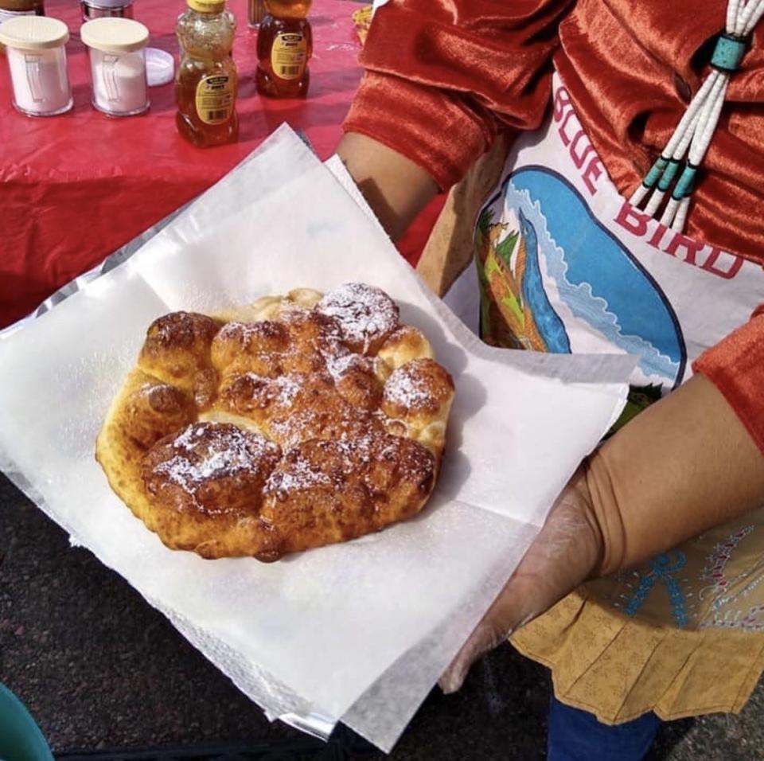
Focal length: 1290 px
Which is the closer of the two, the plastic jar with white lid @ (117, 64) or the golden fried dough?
The golden fried dough
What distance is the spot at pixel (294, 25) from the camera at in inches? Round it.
Roughly 51 inches
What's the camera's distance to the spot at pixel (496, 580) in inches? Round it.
Roughly 31 inches
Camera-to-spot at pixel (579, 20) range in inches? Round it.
Roughly 35 inches
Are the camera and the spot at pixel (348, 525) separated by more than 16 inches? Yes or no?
Yes
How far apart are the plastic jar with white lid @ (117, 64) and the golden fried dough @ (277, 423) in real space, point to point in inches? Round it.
Roughly 21 inches
